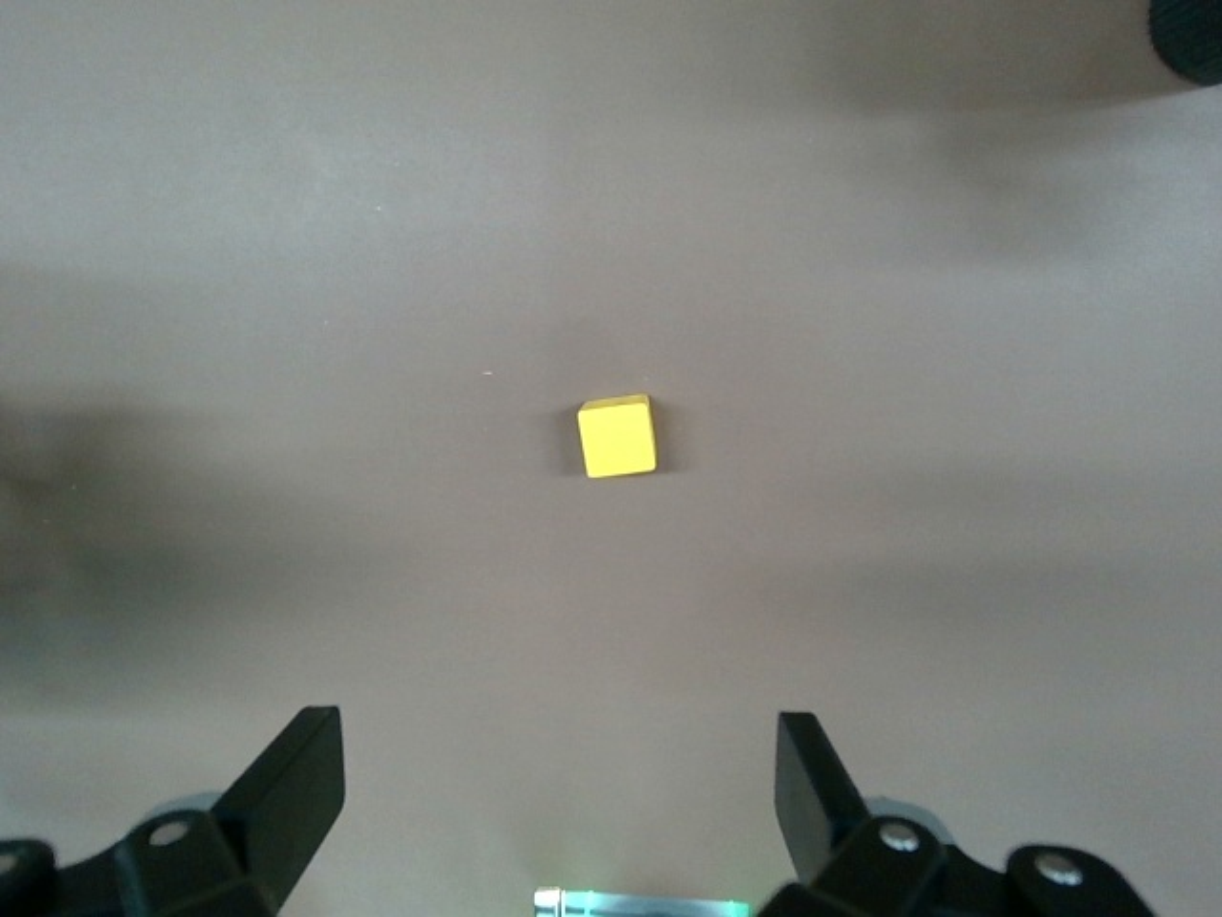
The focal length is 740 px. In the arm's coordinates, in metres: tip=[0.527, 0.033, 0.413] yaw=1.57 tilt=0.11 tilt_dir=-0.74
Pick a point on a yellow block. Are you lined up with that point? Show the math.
Yellow block: at (617, 425)
Where the gripper would land: (635, 441)
Error right in the picture ≈ -0.012 m
Error up in the picture ≈ 0.012 m
Picture right, in the arm's axes = (cos(yaw), sin(yaw)) = (cos(1.57), sin(1.57)) = (0.001, 1.000)
Picture up, in the arm's axes = (-sin(yaw), cos(yaw)) = (-1.000, 0.001)
Move = error right * picture right + error up * picture up = -0.012 * (0.001, 1.000) + 0.012 * (-1.000, 0.001) = (-0.012, -0.012) m
Target = tip + move = (0.527, 0.033) + (-0.012, -0.012) = (0.515, 0.021) m
Length of the move = sqrt((-0.012)^2 + (-0.012)^2) = 0.017 m
Lined up (within 0.02 m)? 0.017 < 0.02, so yes
